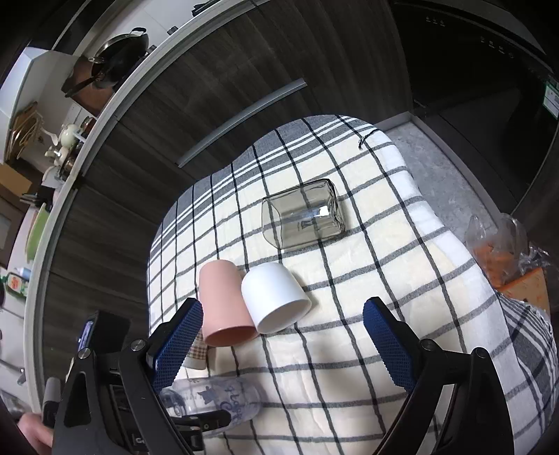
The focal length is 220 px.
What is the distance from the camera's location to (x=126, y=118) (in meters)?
0.515

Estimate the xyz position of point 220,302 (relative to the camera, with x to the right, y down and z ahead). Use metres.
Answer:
(-0.073, 0.074, 0.241)

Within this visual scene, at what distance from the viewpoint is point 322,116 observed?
1.223 ft

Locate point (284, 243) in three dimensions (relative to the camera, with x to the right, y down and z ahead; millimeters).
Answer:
(3, 4, 295)

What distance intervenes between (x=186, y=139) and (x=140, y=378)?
32.54 inches

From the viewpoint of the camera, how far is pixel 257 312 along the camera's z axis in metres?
0.212

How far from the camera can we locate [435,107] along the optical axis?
0.526m

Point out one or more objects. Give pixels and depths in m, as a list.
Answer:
- cloth (349, 368): 0.200 m

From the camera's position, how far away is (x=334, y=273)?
0.255 meters

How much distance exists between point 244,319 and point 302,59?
74.4 centimetres

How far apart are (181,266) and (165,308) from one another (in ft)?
0.325

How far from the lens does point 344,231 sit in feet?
0.884

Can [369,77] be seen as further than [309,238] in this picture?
Yes

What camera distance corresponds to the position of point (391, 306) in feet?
0.675

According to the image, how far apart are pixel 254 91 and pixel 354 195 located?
576 mm

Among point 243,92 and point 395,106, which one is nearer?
point 243,92

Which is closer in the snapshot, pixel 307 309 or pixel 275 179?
pixel 307 309

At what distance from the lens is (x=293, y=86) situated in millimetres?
604
